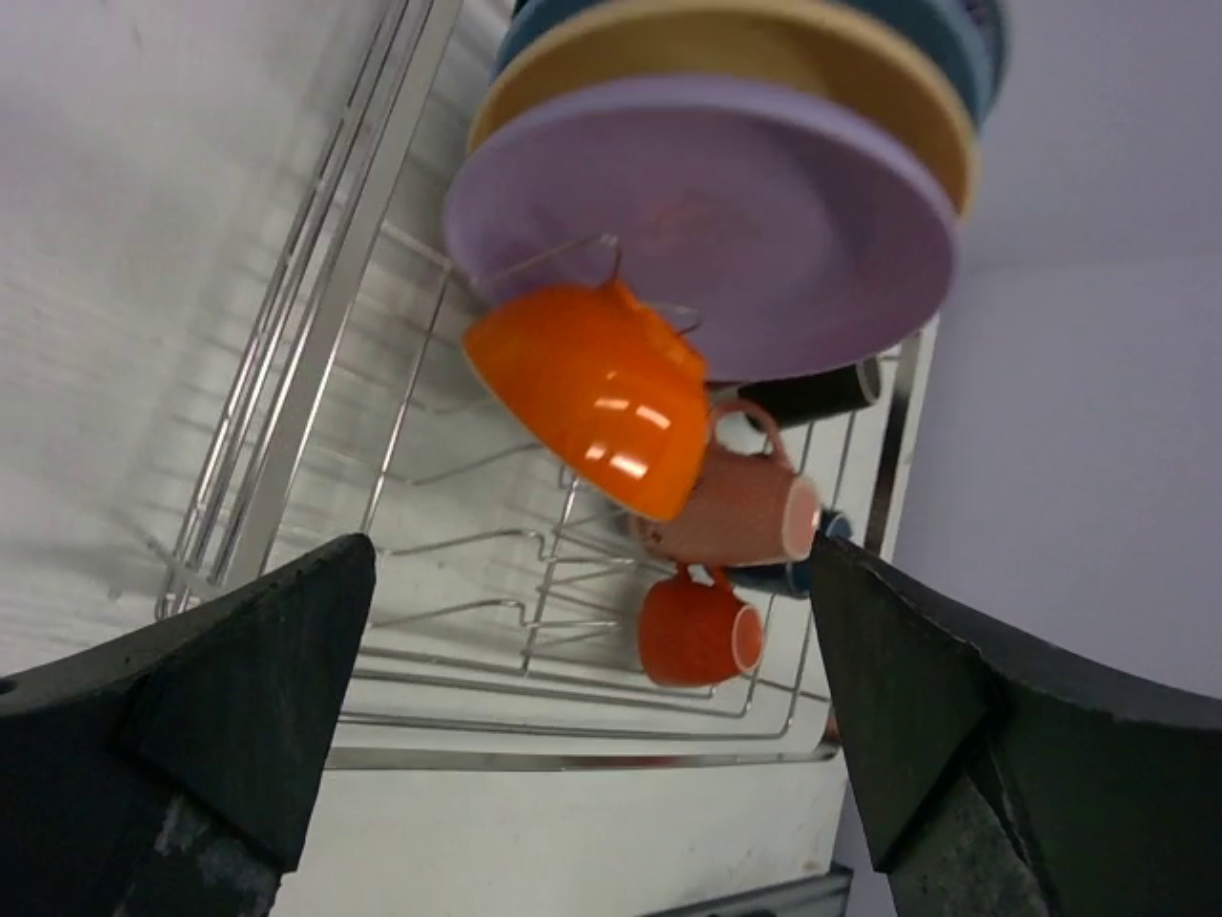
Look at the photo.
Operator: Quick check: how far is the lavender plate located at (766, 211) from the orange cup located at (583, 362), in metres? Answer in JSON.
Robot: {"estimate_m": 0.093}
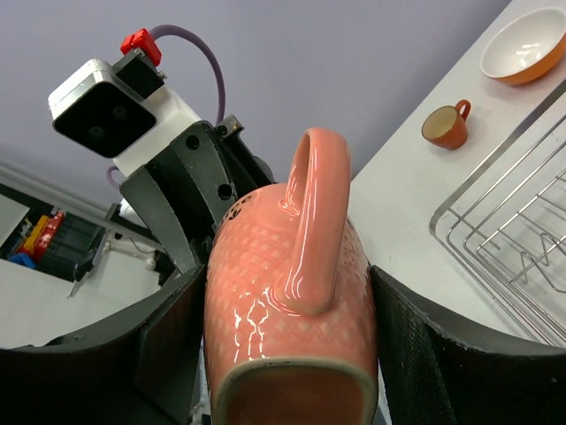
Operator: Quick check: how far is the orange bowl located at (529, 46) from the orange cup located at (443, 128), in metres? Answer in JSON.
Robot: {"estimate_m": 0.176}
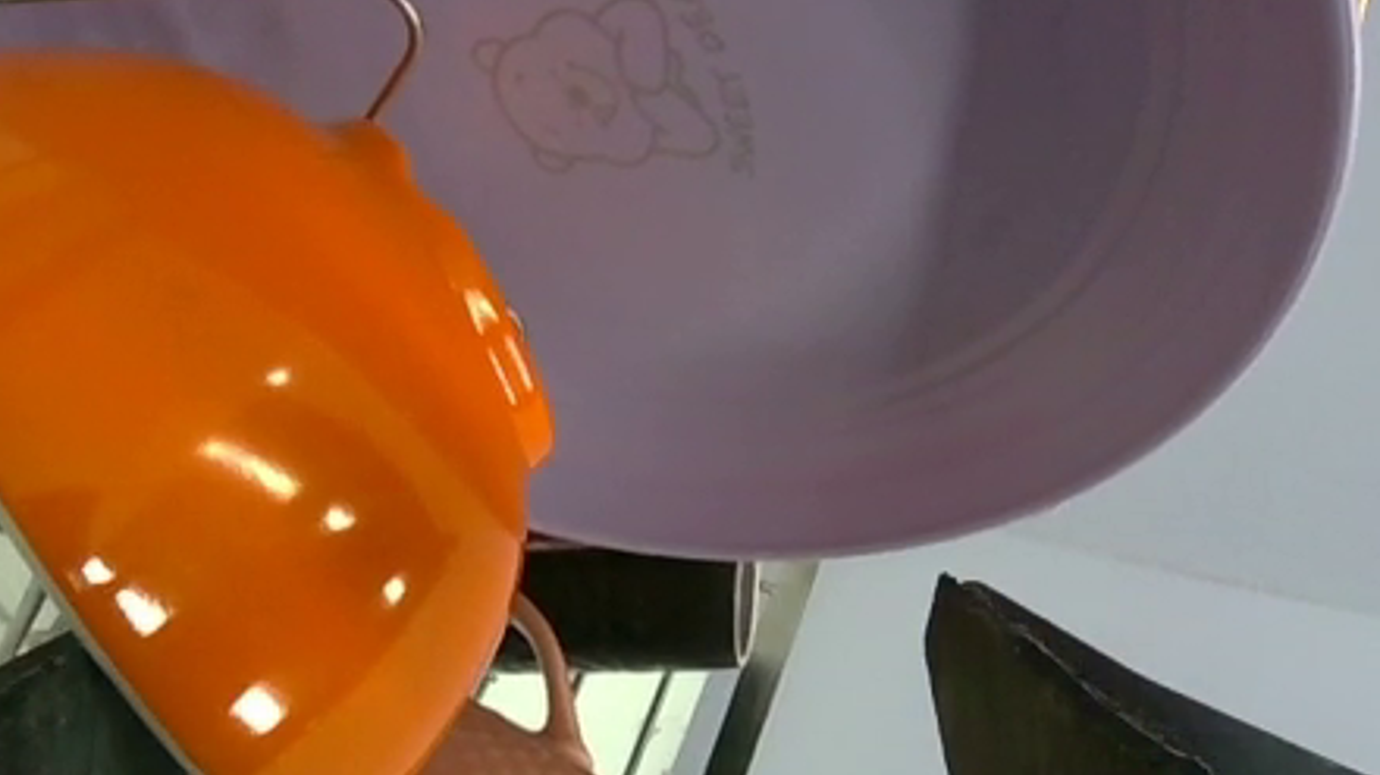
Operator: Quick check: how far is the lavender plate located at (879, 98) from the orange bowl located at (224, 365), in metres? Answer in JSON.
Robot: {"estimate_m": 0.103}
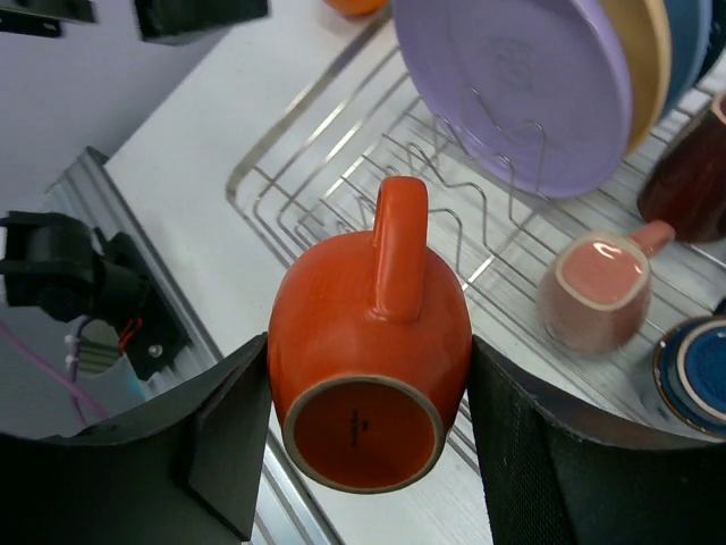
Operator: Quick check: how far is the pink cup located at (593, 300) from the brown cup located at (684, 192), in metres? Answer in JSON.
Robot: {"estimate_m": 0.109}
